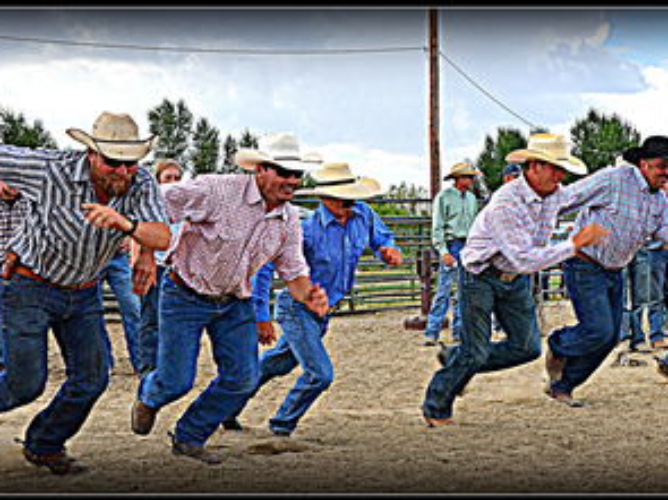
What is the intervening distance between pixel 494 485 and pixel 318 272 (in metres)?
1.99

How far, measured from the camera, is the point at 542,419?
20.8ft

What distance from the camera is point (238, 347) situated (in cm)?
525

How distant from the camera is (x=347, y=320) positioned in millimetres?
14727

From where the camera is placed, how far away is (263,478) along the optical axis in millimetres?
4876

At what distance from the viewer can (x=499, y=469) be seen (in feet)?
16.4

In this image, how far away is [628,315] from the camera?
9670 millimetres

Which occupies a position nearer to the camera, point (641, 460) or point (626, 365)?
point (641, 460)

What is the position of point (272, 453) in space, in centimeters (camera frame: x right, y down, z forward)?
(-31, 103, 548)

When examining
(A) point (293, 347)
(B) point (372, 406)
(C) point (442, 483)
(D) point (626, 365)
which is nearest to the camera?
(C) point (442, 483)

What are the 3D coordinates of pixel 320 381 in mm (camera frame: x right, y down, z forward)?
(-71, 705, 5804)

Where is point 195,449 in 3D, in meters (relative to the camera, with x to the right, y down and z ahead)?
(-0.67, 0.97, 5.30)

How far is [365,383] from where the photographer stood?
27.6 feet

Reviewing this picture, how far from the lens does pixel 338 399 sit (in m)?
7.61

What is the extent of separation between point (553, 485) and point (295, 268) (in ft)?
5.63

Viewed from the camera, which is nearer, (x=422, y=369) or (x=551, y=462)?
(x=551, y=462)

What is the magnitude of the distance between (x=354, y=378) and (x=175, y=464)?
363 centimetres

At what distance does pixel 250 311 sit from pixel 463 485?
1365 mm

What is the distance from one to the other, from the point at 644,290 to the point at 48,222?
22.0ft

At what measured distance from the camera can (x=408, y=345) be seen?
11284 millimetres

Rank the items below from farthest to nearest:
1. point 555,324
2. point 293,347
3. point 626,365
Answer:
1. point 555,324
2. point 626,365
3. point 293,347

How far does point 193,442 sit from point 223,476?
1.41ft

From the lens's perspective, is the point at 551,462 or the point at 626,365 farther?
the point at 626,365
